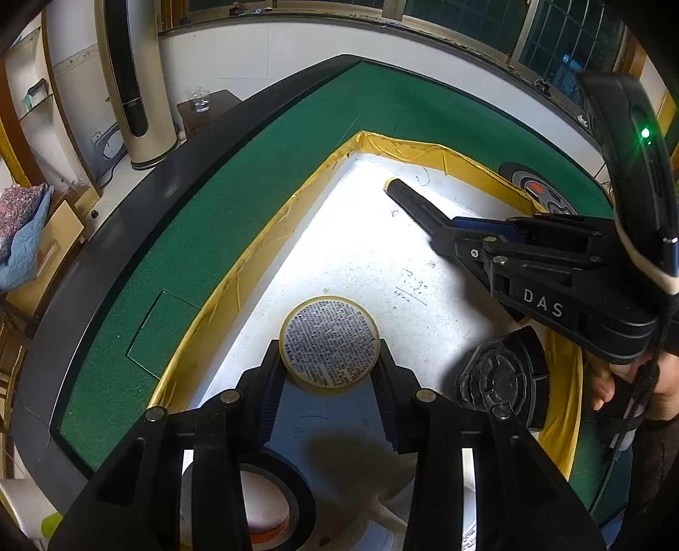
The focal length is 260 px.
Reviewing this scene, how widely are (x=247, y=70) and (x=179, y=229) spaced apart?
149.7 cm

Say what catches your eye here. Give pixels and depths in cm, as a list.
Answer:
- yellow jar (330,342): 9.8 cm
- white tray (374,254): 16.3 cm

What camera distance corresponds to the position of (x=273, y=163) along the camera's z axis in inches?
8.09

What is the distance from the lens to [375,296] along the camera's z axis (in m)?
0.149

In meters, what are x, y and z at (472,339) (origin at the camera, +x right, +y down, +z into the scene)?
(0.090, 0.037, 0.143)

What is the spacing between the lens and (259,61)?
1.017 meters

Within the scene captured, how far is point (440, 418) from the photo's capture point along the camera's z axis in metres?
0.064

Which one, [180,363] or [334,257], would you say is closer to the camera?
[180,363]

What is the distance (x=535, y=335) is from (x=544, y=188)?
0.311m

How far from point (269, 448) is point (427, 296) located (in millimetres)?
123

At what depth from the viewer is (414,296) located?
6.00 inches

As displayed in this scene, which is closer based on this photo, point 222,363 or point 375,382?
point 375,382

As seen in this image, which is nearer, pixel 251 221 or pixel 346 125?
pixel 251 221

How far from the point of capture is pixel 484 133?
1.086 ft

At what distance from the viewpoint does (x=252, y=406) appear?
0.074 metres

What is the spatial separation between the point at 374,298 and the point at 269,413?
0.090 meters

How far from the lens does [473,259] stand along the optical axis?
0.141 metres

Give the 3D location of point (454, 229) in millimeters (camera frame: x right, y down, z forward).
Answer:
(83, -33, 154)
